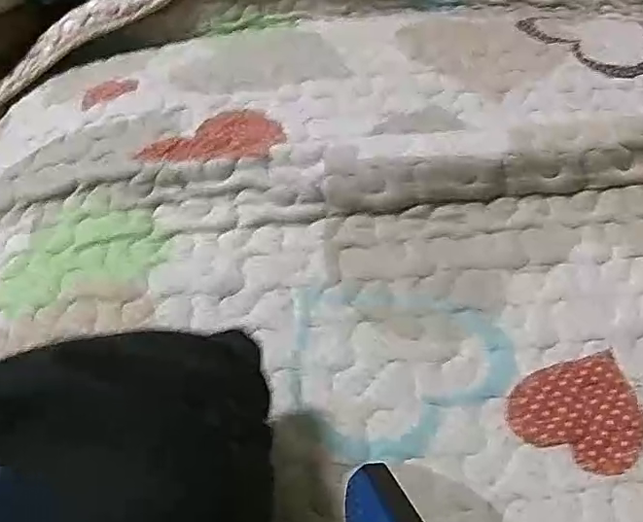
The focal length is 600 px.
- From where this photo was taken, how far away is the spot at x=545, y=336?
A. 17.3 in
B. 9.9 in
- B
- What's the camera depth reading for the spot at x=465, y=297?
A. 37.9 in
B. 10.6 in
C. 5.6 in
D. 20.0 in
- B
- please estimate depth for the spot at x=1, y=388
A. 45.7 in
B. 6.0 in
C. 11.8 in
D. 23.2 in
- B
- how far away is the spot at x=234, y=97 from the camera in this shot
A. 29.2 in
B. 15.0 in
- B
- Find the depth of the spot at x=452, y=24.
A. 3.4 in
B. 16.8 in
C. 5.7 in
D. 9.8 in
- B
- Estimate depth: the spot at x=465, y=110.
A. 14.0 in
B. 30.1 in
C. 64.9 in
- A
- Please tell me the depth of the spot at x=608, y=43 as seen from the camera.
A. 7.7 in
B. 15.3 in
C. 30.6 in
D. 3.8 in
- B
